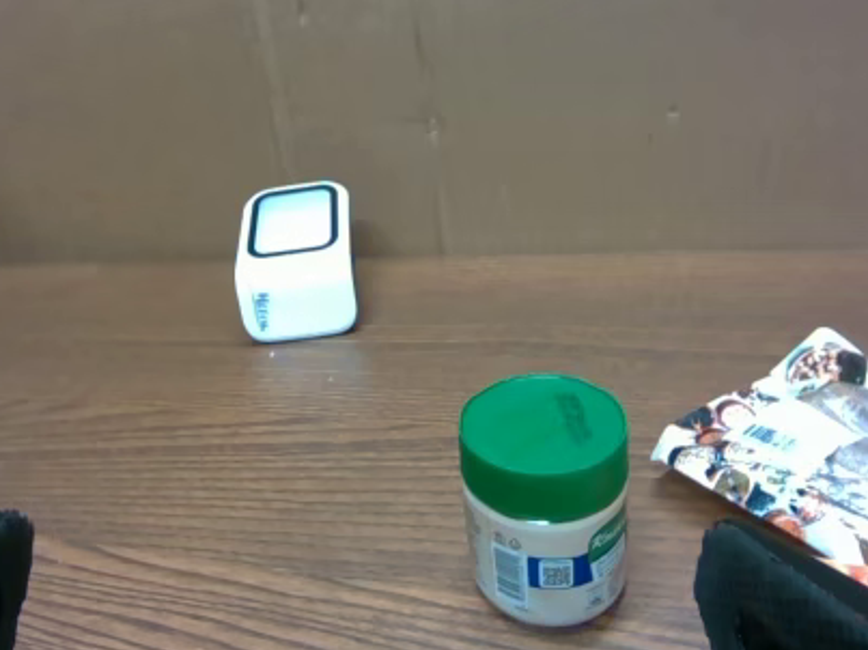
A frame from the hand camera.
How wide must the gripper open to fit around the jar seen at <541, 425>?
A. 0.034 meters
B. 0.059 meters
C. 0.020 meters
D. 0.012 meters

B. 0.059 meters

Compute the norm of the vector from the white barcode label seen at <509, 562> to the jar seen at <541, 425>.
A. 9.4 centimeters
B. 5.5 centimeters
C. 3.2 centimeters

B. 5.5 centimeters

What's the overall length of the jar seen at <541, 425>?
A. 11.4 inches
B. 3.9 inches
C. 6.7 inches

B. 3.9 inches

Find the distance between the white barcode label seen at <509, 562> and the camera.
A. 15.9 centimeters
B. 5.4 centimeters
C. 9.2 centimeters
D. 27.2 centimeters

D. 27.2 centimeters

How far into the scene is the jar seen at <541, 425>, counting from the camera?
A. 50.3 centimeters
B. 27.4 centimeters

B. 27.4 centimeters

